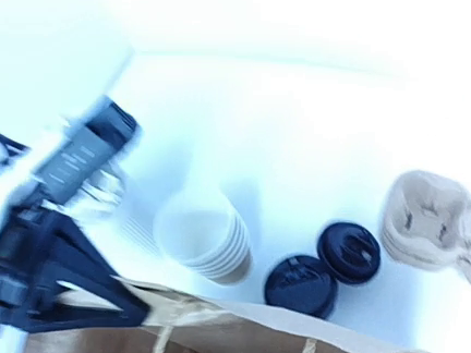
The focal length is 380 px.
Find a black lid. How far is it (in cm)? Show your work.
Position in the image: (301, 284)
Endpoints: (269, 275), (336, 292)
Apparent size = √((336 - 269)² + (292 - 275)²) = 69 px
Real size ≈ 8.4 cm
Depth = focal length · real size / apparent size = 380 · 8.4 / 69 = 46.3 cm
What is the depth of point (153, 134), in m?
0.68
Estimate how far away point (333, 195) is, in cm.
50.4
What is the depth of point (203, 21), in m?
0.65
